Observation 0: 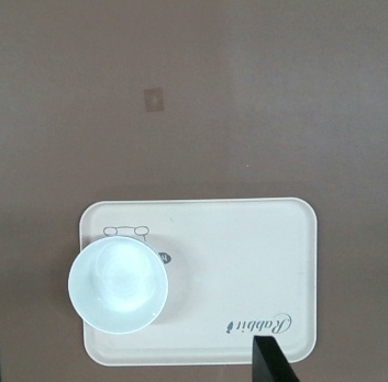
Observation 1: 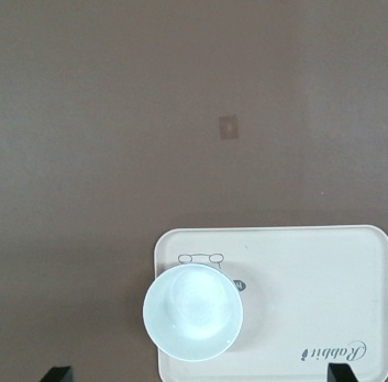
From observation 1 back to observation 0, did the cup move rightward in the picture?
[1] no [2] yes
[1] no
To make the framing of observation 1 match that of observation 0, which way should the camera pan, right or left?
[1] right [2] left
[1] right
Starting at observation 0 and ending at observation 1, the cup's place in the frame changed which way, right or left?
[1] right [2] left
[1] right
